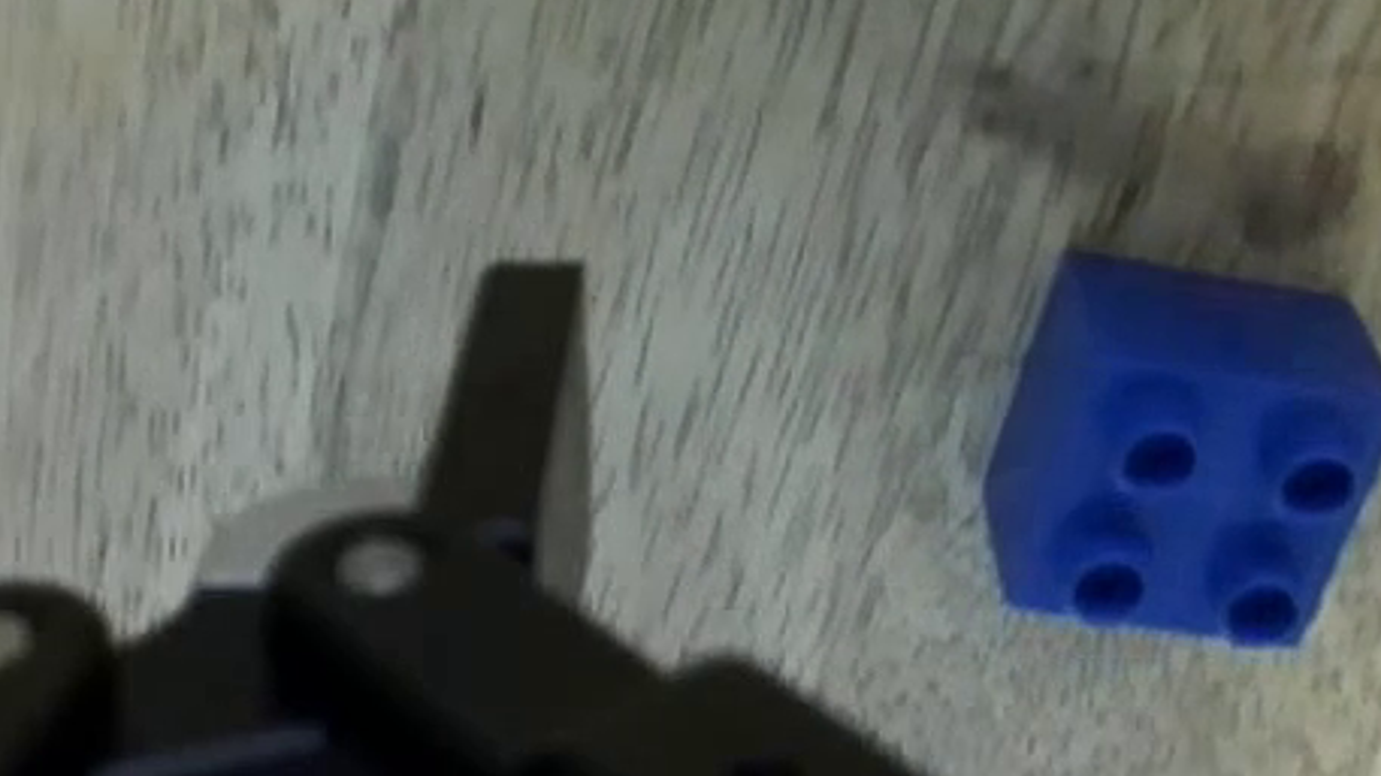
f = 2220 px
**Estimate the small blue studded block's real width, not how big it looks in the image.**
Maybe 3.7 centimetres.

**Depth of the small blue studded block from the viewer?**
It's 21.0 centimetres away.

